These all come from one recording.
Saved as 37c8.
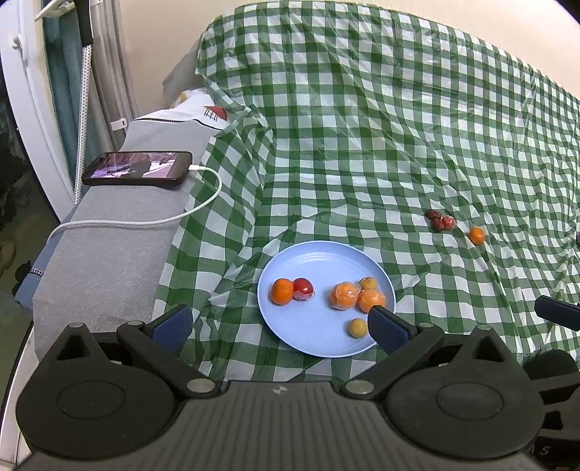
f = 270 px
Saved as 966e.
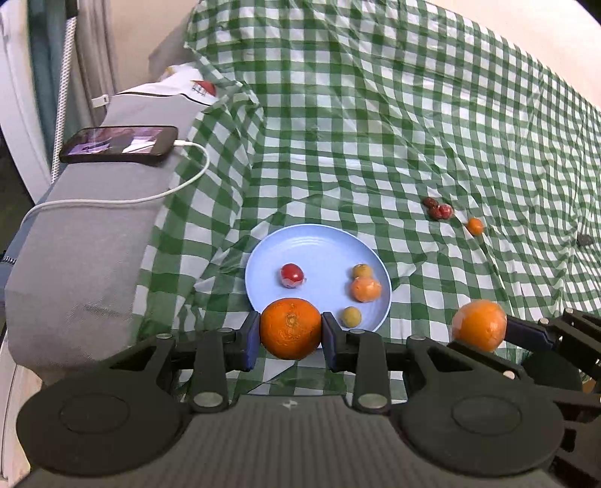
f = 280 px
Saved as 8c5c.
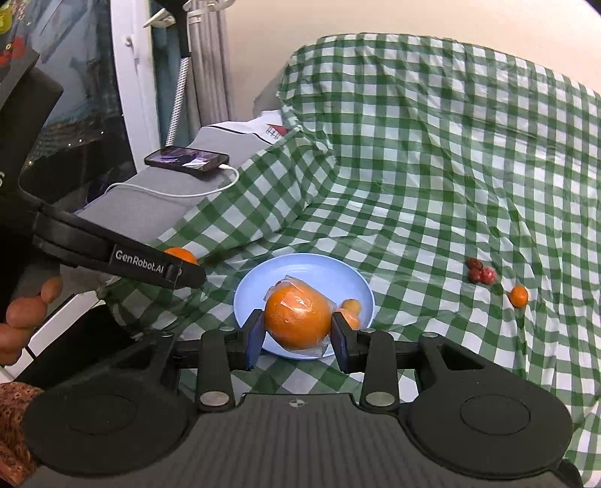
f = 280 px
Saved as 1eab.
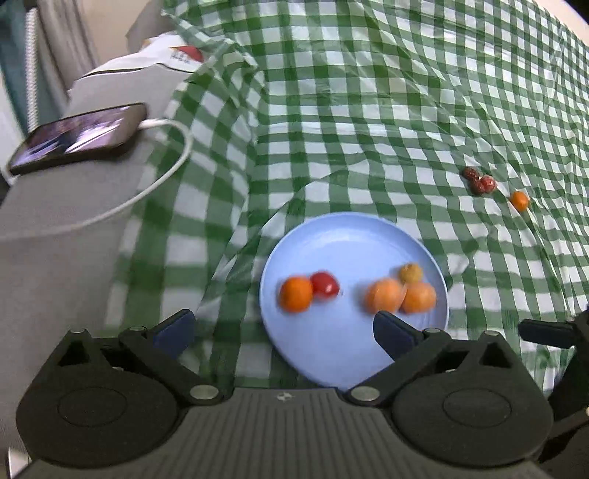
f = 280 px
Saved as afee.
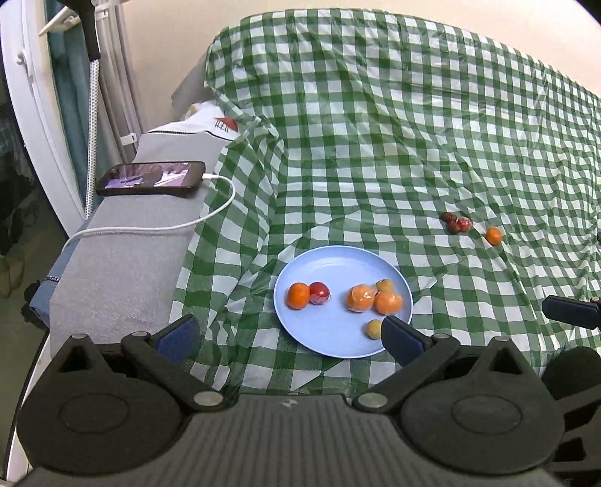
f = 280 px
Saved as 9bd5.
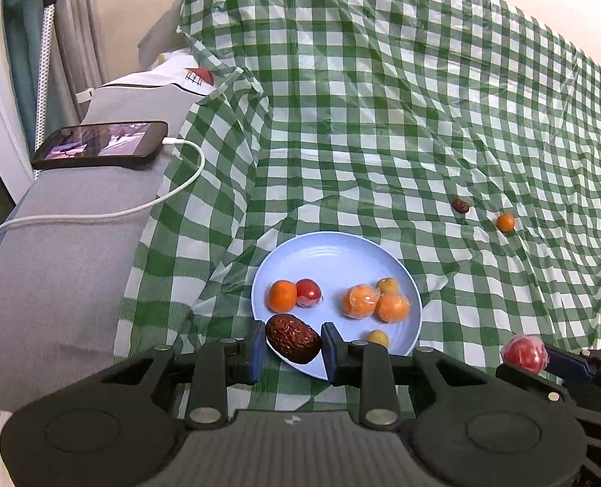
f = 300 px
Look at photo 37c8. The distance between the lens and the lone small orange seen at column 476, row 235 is 0.461 meters.
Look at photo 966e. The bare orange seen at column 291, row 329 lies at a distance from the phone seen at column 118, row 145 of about 0.312 meters.
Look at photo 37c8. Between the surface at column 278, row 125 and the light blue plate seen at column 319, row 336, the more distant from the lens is the surface at column 278, row 125.
